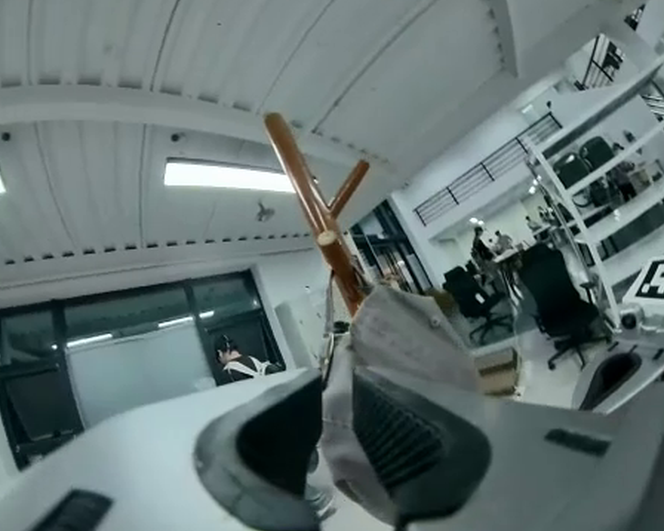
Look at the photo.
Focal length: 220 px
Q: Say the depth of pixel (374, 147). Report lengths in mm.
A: Maybe 2245 millimeters.
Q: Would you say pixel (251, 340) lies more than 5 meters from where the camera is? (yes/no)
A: no
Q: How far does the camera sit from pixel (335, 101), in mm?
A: It's roughly 1497 millimeters from the lens.
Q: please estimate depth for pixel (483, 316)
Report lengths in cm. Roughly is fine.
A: The depth is 259 centimeters.
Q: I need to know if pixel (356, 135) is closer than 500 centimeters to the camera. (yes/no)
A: yes
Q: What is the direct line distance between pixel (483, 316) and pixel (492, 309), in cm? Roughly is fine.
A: Estimated: 36 centimeters.
